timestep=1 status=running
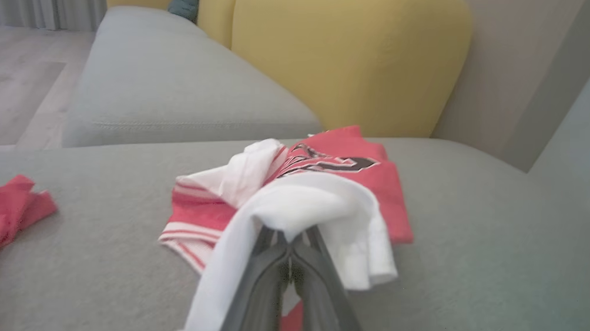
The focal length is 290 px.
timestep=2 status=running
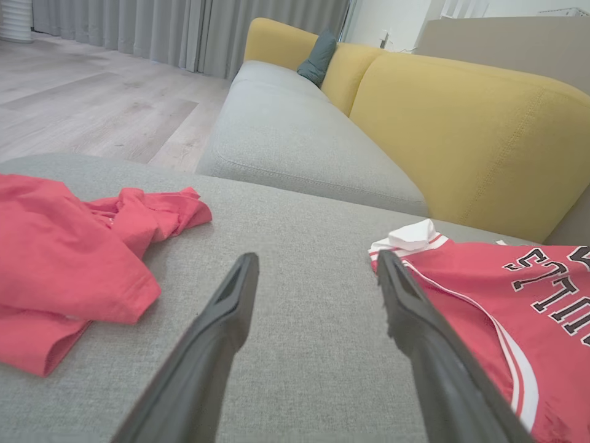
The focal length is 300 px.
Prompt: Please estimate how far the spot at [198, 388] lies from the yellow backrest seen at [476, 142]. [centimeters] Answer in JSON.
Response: {"value_cm": 79.5}

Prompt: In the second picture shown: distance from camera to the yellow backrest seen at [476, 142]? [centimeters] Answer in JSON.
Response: {"value_cm": 68.0}

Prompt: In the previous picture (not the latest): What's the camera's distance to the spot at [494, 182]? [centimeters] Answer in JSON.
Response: {"value_cm": 48.6}

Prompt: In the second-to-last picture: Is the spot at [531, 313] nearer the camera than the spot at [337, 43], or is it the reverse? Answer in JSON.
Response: {"value": "spot at [531, 313]"}

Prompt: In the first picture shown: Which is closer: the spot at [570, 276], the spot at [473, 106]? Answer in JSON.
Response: {"value": "spot at [570, 276]"}

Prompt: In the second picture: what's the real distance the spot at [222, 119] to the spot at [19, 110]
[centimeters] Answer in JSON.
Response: {"value_cm": 118.3}

